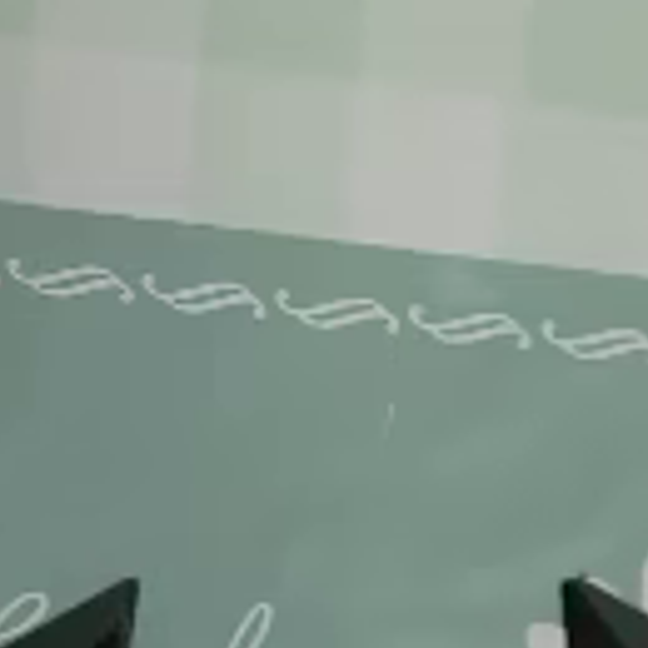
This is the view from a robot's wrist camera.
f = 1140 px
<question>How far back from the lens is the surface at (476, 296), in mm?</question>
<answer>approx. 302 millimeters</answer>
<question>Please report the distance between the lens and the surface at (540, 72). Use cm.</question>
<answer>approx. 28.6 centimeters</answer>
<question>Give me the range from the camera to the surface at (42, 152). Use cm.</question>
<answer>approx. 29.5 centimeters</answer>
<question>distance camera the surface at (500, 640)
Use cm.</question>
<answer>approx. 32.8 centimeters</answer>
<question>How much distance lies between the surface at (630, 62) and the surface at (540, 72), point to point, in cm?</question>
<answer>approx. 2.2 centimeters</answer>
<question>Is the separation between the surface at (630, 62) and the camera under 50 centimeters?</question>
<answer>yes</answer>
